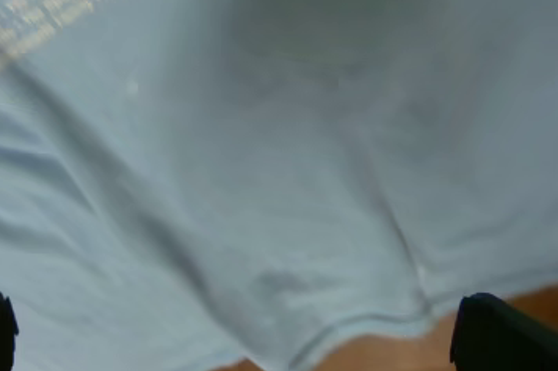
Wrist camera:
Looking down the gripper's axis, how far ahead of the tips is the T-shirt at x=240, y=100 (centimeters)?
It's 16.2 cm.
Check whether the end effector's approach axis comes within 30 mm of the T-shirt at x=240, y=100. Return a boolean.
true
